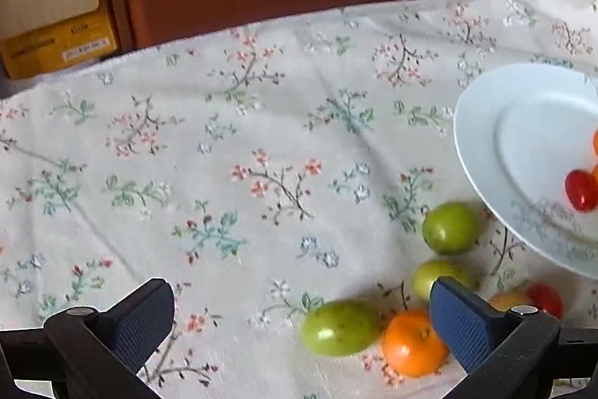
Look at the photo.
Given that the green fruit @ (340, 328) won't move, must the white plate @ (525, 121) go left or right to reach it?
left

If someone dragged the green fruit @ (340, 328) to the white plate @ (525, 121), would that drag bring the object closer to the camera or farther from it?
farther

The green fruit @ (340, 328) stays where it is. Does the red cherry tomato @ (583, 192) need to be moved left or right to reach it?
left

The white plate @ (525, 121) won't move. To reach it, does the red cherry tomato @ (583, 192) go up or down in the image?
up

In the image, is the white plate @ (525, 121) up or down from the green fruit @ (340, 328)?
up

